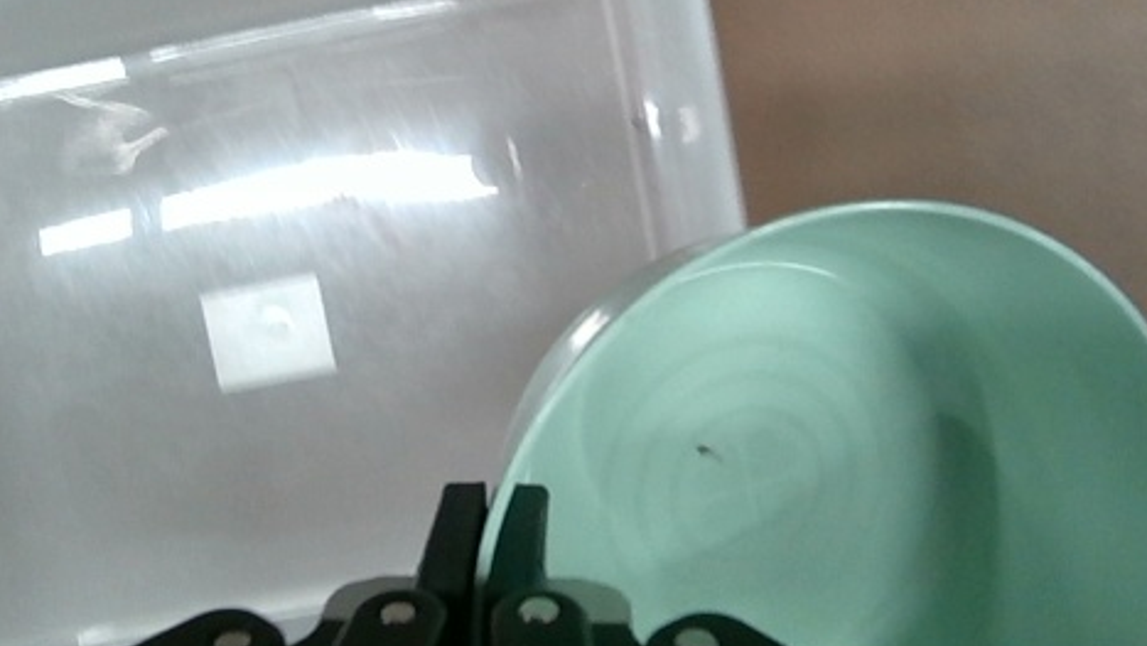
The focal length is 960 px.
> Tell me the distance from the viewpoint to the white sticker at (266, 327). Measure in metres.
About 0.356 m.
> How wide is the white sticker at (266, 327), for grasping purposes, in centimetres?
About 4.5 cm, judging by the image.
